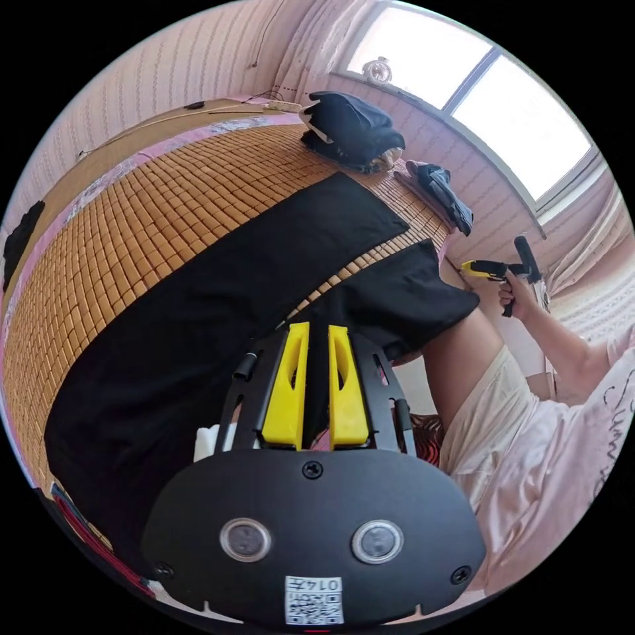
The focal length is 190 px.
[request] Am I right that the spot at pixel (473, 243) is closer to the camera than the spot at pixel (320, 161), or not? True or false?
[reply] false
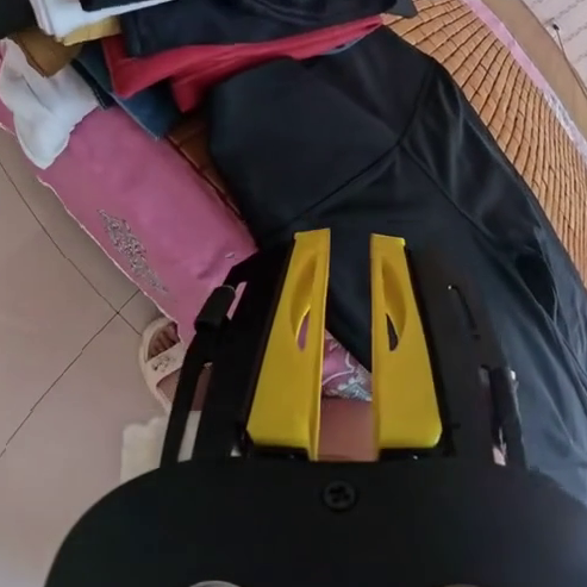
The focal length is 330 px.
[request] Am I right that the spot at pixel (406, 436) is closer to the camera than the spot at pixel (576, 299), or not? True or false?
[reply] true
